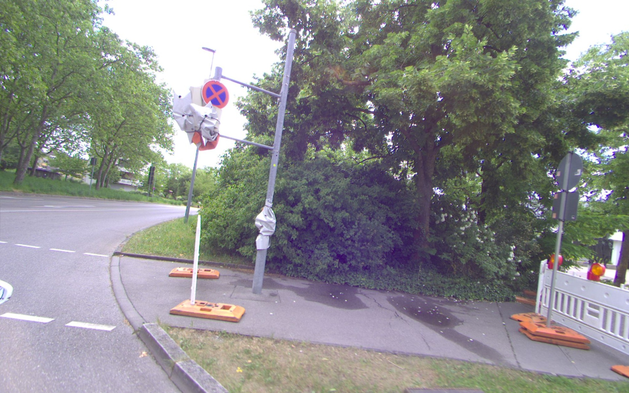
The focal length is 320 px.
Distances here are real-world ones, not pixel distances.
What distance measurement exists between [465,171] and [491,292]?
511 cm

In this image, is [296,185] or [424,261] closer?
[296,185]

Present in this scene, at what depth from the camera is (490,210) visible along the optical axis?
35.7 ft

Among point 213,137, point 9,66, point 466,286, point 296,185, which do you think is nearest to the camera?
point 213,137

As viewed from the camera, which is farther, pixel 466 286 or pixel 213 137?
pixel 466 286

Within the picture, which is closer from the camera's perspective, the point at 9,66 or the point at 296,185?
the point at 296,185

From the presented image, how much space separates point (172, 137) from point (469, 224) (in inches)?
1347

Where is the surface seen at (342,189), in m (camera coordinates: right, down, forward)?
(0.59, -0.35, 7.33)

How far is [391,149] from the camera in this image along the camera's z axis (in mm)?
12166

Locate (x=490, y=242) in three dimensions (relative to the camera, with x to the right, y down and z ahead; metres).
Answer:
(4.71, 0.97, 8.71)

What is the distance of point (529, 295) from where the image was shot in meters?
9.56

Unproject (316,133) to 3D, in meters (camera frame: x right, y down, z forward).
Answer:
(0.03, -2.06, 9.61)

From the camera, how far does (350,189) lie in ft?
30.1

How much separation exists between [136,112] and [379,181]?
24800 millimetres

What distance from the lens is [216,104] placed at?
478 centimetres

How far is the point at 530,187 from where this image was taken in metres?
12.5

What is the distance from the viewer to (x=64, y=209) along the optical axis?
1513 cm

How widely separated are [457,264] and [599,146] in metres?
4.33

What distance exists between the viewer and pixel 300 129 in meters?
9.31

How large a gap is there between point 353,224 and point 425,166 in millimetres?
2974

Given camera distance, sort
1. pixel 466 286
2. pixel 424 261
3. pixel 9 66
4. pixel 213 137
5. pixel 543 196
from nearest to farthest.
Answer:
pixel 213 137 → pixel 466 286 → pixel 424 261 → pixel 543 196 → pixel 9 66

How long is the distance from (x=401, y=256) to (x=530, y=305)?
3.62 m

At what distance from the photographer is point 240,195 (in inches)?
313
